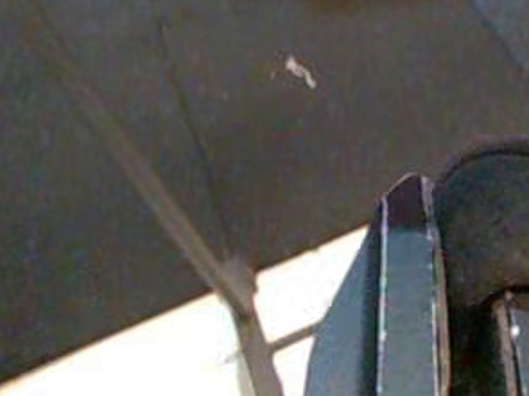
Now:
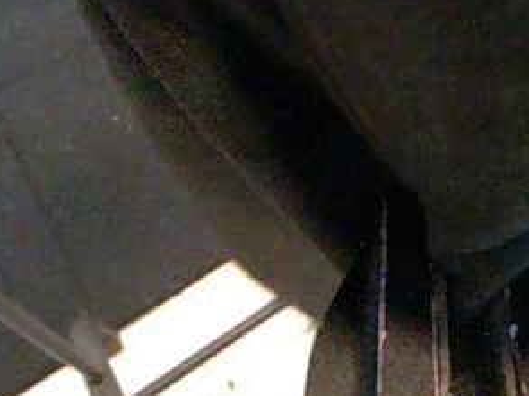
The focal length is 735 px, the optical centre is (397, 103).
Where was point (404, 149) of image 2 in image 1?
moved
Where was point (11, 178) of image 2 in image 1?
[173, 115]
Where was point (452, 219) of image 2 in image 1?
moved
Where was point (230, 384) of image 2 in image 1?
hidden
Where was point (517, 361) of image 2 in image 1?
on the gripper
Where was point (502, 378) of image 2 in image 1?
on the gripper
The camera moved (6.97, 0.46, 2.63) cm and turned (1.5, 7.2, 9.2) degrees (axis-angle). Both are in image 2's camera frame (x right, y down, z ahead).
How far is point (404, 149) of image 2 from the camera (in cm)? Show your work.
In image 1: it moved, so can't triangulate
Estimated depth ~ 7.5 cm
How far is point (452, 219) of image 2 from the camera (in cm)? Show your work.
In image 1: it moved, so can't triangulate
Estimated depth ~ 7.5 cm
